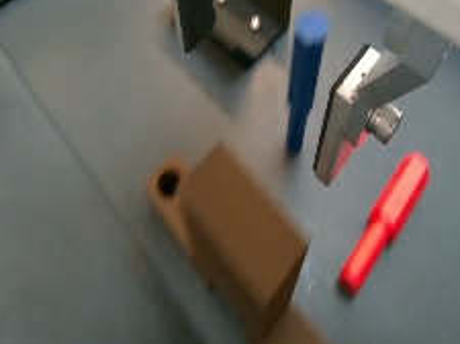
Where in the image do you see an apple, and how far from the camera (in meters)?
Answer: I can't spot any apple.
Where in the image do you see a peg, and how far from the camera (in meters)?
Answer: (305, 76), 0.217m
